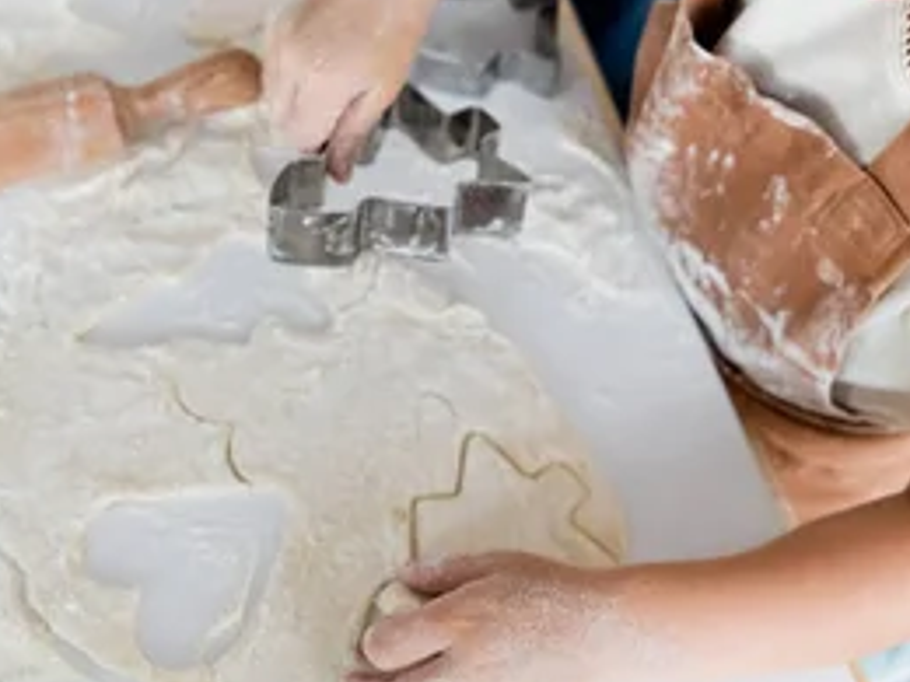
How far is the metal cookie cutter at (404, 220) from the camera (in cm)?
65.6
